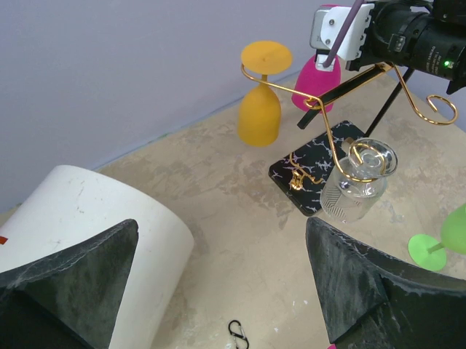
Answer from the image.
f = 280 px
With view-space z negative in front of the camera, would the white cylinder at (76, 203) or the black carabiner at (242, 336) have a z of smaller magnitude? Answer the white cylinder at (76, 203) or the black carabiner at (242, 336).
the white cylinder

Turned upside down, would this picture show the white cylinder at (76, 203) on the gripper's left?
no

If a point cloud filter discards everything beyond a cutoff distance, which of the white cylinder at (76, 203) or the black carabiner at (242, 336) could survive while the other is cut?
the white cylinder

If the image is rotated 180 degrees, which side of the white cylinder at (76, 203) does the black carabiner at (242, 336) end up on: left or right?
left

